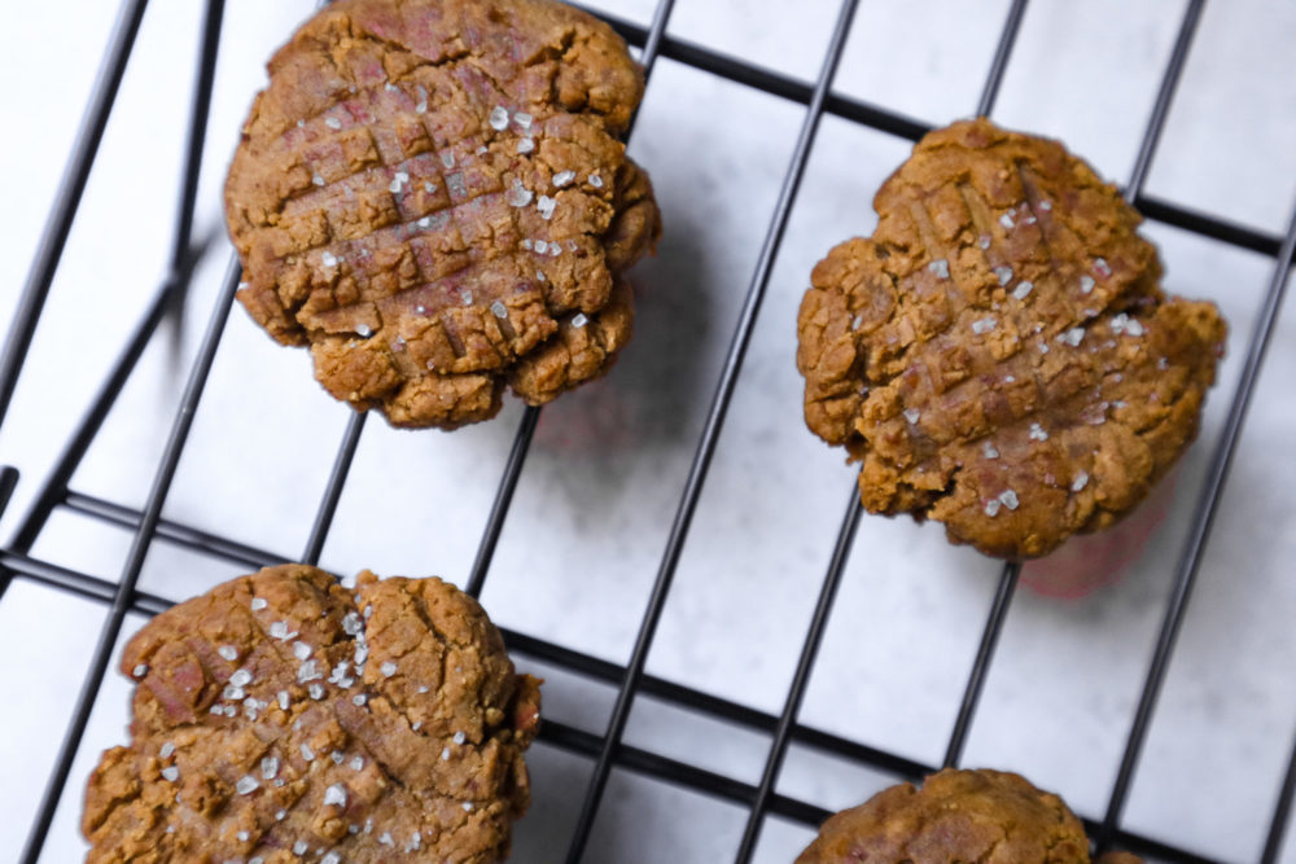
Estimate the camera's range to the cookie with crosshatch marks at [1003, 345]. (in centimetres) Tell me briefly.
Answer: 22.1 cm or so.
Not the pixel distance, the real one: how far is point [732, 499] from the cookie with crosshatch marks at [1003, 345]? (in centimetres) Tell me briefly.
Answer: Estimated: 6.0 cm.
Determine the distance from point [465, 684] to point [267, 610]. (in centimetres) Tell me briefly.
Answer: Approximately 2.8 cm.
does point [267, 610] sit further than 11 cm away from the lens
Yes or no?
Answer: Yes.
